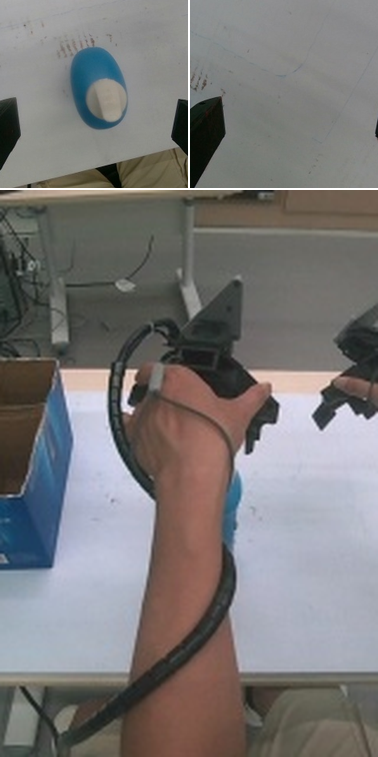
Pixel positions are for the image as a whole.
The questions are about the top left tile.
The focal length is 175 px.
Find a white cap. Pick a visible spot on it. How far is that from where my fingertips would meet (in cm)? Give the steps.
Where the fingertips would meet: at (93, 104), depth ≈ 11.2 cm
White cap: at (99, 88), depth ≈ 13.7 cm
Forward = object depth - fingertip depth = 13.7 - 11.2 = 2.5 cm
Right of the fingertips ≈ 0.7 cm
Down from the fingertips ≈ -1.1 cm
Distance = sqrt(forward^2 + right^2 + down^2) = sqrt(2.5^2 + 0.7^2 + (-1.1)^2) = 2.8 cm
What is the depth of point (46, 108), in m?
0.33
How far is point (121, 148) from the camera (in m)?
0.34
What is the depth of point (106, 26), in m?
0.32
